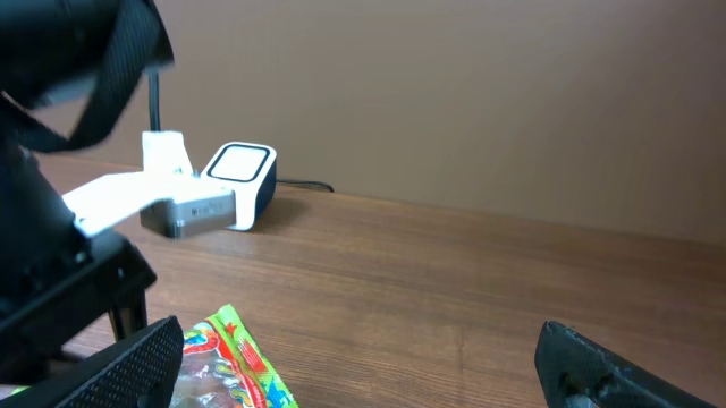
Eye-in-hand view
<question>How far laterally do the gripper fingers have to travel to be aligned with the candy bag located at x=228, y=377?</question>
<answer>9.6 centimeters left</answer>
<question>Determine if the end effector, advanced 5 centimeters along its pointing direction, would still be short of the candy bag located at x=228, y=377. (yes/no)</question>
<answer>yes</answer>
